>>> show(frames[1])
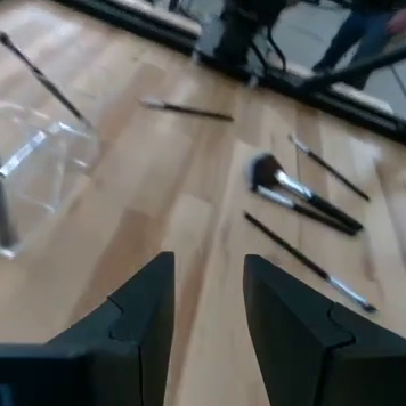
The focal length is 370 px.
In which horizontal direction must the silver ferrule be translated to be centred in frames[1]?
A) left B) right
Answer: A
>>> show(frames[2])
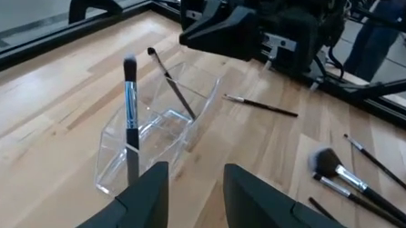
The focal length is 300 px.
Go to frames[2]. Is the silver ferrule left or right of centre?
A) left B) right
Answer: A
